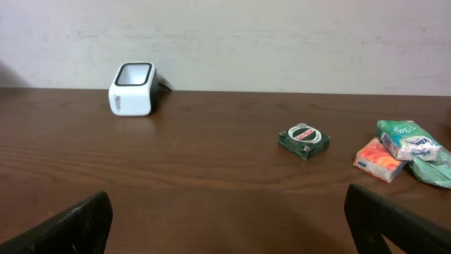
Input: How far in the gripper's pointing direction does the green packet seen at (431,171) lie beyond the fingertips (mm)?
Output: Approx. 191 mm.
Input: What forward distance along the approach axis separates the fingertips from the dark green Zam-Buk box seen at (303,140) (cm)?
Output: Around 26.9 cm forward.
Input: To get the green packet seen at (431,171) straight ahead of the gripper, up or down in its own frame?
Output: Shift down.
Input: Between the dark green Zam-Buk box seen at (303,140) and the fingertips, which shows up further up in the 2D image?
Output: In the 2D image, the dark green Zam-Buk box seen at (303,140) appears further up.
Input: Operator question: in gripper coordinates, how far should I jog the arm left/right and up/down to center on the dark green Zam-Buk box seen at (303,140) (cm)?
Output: You'd move 13.2 cm right and 11.0 cm down.
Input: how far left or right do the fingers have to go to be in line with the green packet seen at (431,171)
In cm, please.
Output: I'd say 28.9 cm right.
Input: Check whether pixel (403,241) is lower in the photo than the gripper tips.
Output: Yes.
